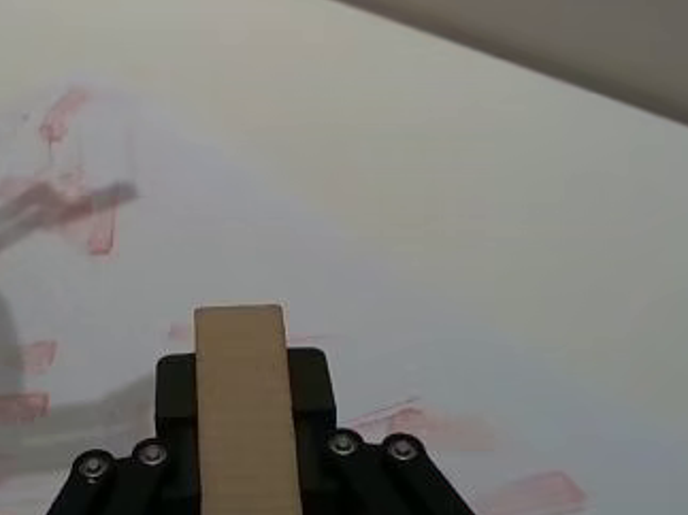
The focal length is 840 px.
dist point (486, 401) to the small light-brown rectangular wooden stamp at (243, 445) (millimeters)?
Roughly 139 mm.

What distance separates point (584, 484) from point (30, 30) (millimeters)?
Roughly 304 mm.

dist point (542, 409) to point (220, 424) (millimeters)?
Roughly 147 mm.

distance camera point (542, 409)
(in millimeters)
Roughly 270 mm.

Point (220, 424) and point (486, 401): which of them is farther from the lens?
Point (486, 401).

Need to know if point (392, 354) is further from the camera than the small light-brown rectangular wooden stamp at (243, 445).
Yes.

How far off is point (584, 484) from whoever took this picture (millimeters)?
Roughly 257 mm.

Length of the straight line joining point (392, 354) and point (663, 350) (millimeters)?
Roughly 85 mm.

